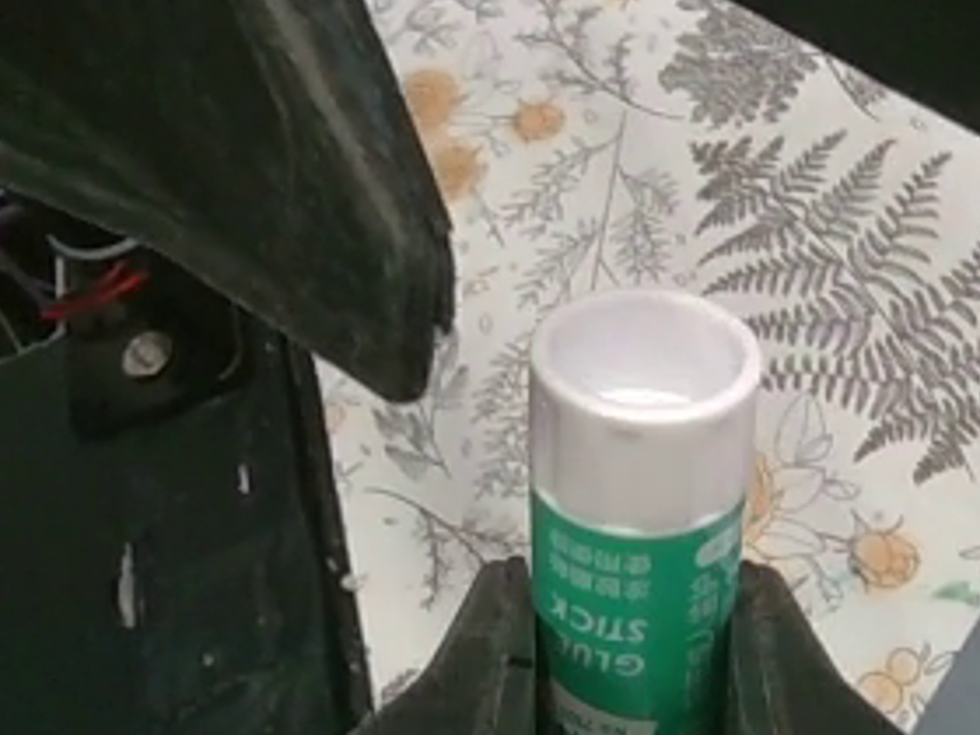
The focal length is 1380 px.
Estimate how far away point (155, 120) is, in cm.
10.6
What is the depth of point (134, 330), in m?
0.504
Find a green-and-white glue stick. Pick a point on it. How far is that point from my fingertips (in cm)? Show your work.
Where the fingertips would meet: at (646, 595), depth ≈ 14.9 cm
Green-and-white glue stick: at (642, 456), depth ≈ 10.9 cm
Forward = object depth − fingertip depth = 10.9 − 14.9 = -4.0 cm
Right of the fingertips ≈ 0.0 cm
Down from the fingertips ≈ -1.6 cm
Straight-line distance = √(forward² + right² + down²) = √((-4.0)² + 0.0² + (-1.6)²) = 4.3 cm
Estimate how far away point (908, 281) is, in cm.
42.8
